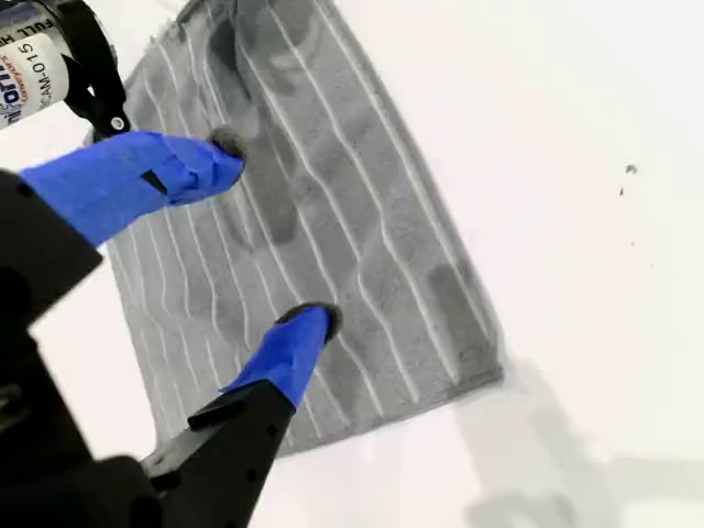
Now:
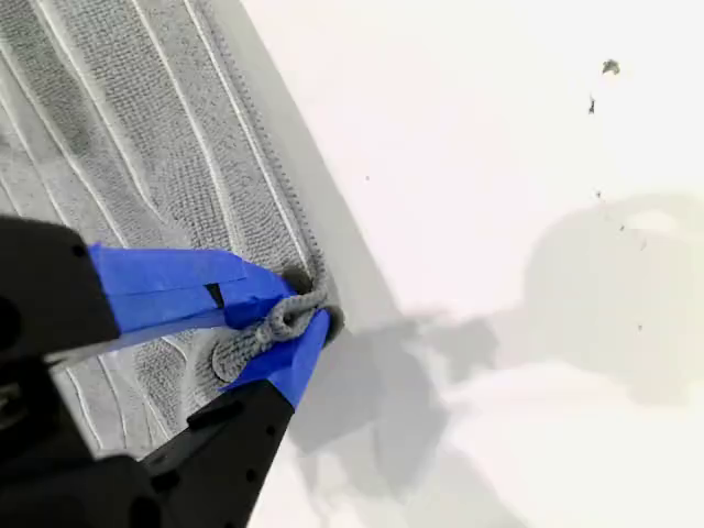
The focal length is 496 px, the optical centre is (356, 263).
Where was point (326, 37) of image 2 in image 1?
[478, 182]
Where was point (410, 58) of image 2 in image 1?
[536, 195]
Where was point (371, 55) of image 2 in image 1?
[508, 193]
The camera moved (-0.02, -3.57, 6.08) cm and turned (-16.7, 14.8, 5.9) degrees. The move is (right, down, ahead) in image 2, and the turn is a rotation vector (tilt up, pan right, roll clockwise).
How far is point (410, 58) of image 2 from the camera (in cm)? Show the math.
Match in image 1: (536, 195)
Lens distortion: small
Without the rotation = (536, 195) rotated by (16.7, -14.8, -5.9) degrees = (394, 32)
Disparity in y = 32 − 58 = -26 px
Pixels from centre = 32 − 263 = -231 px
Depth = (focal length × move down − pixels from centre × move ahead) ÷ disparity = (496 × (-3.57) − (-231) × 6.08) ÷ (-26) = (-1770.72 − (-1404.48)) ÷ (-26) = -366.24 ÷ (-26) = 14.1 cm
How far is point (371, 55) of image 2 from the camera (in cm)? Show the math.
Match in image 1: (508, 193)
Lens distortion: small
Without the rotation = (508, 193) rotated by (16.7, -14.8, -5.9) degrees = (366, 31)
Disparity in y = 31 − 55 = -24 px
Pixels from centre = 31 − 263 = -232 px
Depth = (focal length × move down − pixels from centre × move ahead) ÷ disparity = (496 × (-3.57) − (-232) × 6.08) ÷ (-24) = (-1770.72 − (-1410.56)) ÷ (-24) = -360.16 ÷ (-24) = 15.0 cm
